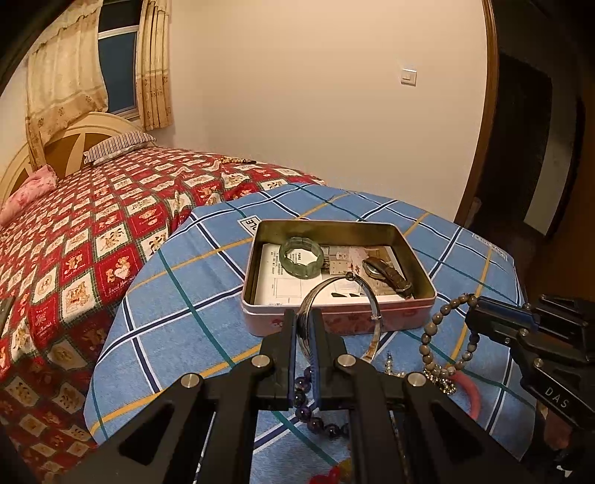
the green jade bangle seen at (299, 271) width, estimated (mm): 62
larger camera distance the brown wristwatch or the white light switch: white light switch
